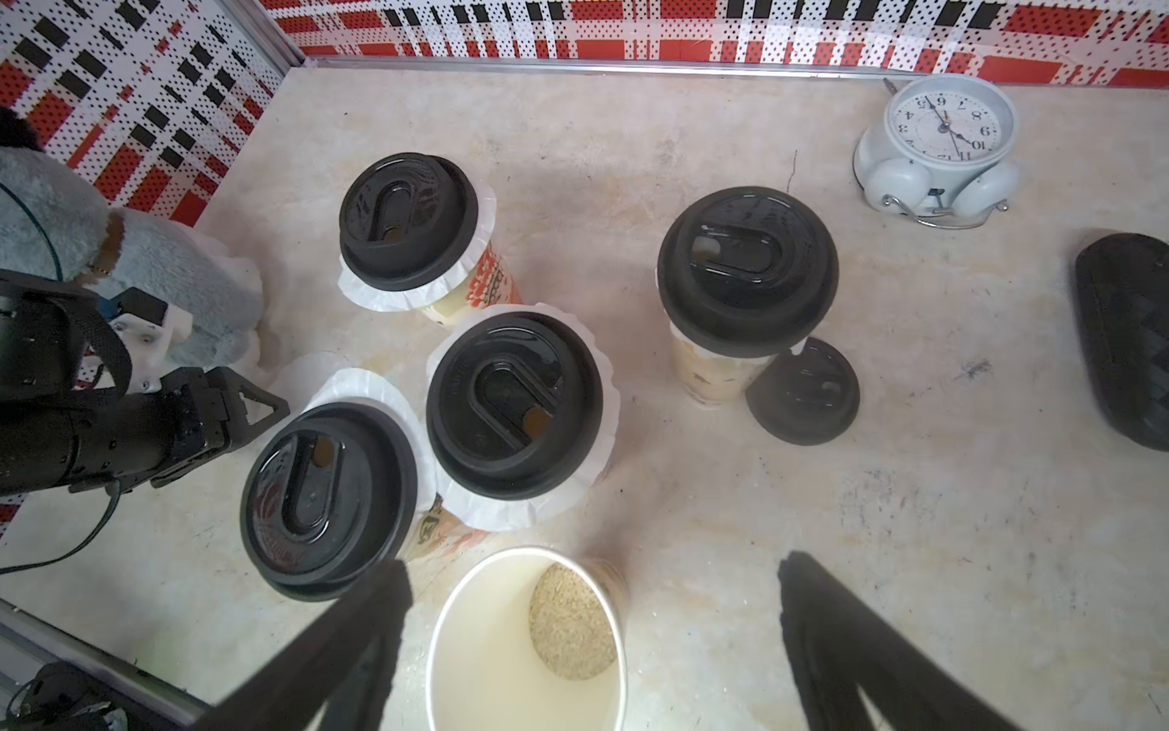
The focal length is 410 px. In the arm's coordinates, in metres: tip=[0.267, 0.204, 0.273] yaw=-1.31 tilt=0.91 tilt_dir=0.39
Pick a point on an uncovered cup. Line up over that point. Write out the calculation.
Uncovered cup: pixel (493, 689)
Spot straight below the gripper: (646, 572)
Offset right in the image ≈ -0.076 m
Offset up in the image ≈ -0.050 m
Image right, in the arm's axes = (cos(yaw), sin(yaw)) = (cos(-1.31), sin(-1.31)) = (0.258, -0.966)
Image up, in the arm's axes = (-sin(yaw), cos(yaw)) = (0.966, 0.258)
Move = offset right × image right + offset up × image up = -0.076 × (0.258, -0.966) + (-0.050) × (0.966, 0.258) = (-0.068, 0.061) m
Target = tip + move = (0.267, 0.204) + (-0.068, 0.061) = (0.199, 0.265) m
Distance to move = √((-0.068)² + 0.061²) = 0.091 m
Lined up to begin with (within 0.02 m)? 0.091 ≥ 0.02, so no
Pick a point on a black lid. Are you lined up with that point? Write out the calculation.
Black lid: pixel (749, 270)
Spot straight below the gripper: (646, 572)
Offset right in the image ≈ 0.068 m
Offset up in the image ≈ 0.130 m
Image right, in the arm's axes = (cos(yaw), sin(yaw)) = (cos(-1.31), sin(-1.31)) = (0.258, -0.966)
Image up, in the arm's axes = (-sin(yaw), cos(yaw)) = (0.966, 0.258)
Move = offset right × image right + offset up × image up = 0.068 × (0.258, -0.966) + 0.130 × (0.966, 0.258) = (0.143, -0.032) m
Target = tip + move = (0.267, 0.204) + (0.143, -0.032) = (0.410, 0.172) m
Distance to move = √(0.143² + (-0.032)²) = 0.147 m
Lined up (within 0.02 m)? 0.147 ≥ 0.02, so no
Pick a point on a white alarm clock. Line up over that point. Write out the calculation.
White alarm clock: pixel (931, 169)
Spot straight below the gripper: (646, 572)
Offset right in the image ≈ 0.267 m
Offset up in the image ≈ 0.299 m
Image right, in the arm's axes = (cos(yaw), sin(yaw)) = (cos(-1.31), sin(-1.31)) = (0.258, -0.966)
Image up, in the arm's axes = (-sin(yaw), cos(yaw)) = (0.966, 0.258)
Move = offset right × image right + offset up × image up = 0.267 × (0.258, -0.966) + 0.299 × (0.966, 0.258) = (0.358, -0.181) m
Target = tip + move = (0.267, 0.204) + (0.358, -0.181) = (0.625, 0.023) m
Distance to move = √(0.358² + (-0.181)²) = 0.401 m
Lined up to begin with (within 0.02 m)? 0.401 ≥ 0.02, so no
